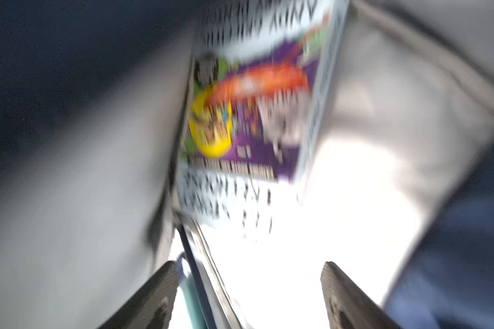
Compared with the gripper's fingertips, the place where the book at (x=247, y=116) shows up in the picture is higher.
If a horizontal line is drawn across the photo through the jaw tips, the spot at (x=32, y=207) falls above it.
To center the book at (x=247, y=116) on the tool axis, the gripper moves 0.2 centimetres left and 4.8 centimetres up.
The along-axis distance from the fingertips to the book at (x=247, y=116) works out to 10.3 centimetres.
